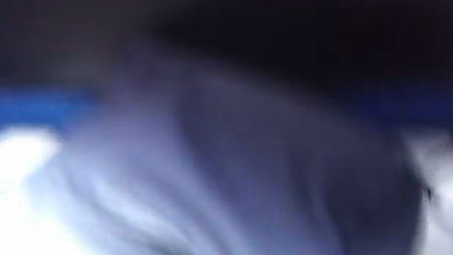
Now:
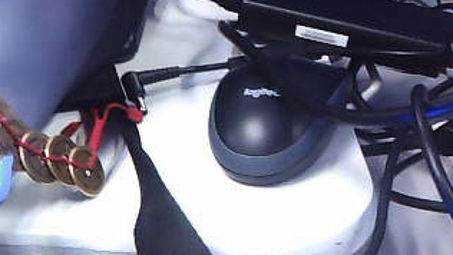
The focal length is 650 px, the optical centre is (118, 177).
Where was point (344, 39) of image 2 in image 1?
out of view
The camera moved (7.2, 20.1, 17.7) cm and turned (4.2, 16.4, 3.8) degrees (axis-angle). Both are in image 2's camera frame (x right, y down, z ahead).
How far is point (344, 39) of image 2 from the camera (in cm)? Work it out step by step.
Match in image 1: out of view, so can't triangulate
Depth ≈ 40.2 cm
